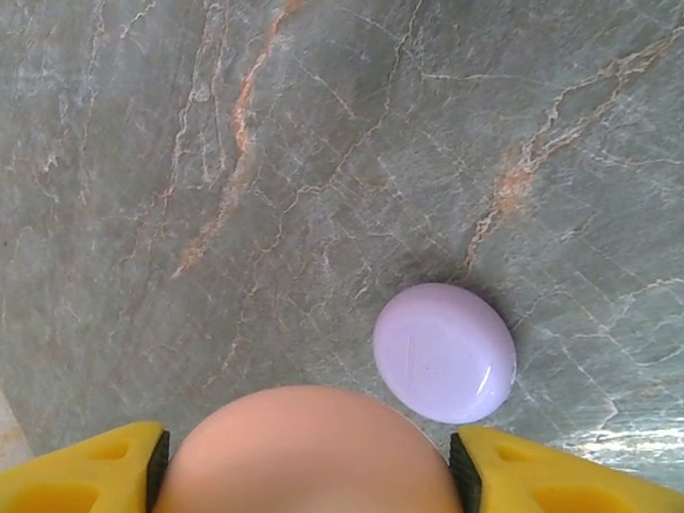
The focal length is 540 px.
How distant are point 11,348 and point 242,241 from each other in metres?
0.337

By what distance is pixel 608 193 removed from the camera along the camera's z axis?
152 mm

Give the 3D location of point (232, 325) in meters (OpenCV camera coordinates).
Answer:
(-0.054, 0.034, 0.267)

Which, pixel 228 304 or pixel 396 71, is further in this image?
pixel 228 304

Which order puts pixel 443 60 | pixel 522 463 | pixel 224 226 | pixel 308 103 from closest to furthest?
pixel 522 463 < pixel 443 60 < pixel 308 103 < pixel 224 226

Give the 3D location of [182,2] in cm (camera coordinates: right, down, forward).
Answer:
(-6.6, -10.5, 21.8)

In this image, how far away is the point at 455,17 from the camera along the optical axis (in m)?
0.160

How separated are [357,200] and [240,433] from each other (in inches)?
5.22

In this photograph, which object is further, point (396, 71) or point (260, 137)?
point (260, 137)

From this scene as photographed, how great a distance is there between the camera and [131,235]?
294 millimetres

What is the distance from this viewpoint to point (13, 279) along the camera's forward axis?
0.410m

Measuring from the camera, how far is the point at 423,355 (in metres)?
0.181

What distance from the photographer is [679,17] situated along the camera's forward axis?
5.15 inches

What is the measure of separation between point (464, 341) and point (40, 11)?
0.899ft

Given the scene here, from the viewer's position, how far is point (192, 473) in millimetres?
76

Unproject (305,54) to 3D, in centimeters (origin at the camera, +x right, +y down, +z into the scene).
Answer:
(-1.3, -7.3, 19.3)

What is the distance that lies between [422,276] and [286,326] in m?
0.077

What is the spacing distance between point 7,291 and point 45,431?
13.9cm

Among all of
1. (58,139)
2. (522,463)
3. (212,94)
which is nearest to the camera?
(522,463)

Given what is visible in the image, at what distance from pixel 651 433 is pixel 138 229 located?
24.7cm

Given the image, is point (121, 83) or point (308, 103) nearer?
point (308, 103)

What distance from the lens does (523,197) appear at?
16.6 cm

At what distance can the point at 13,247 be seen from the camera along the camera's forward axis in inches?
15.39
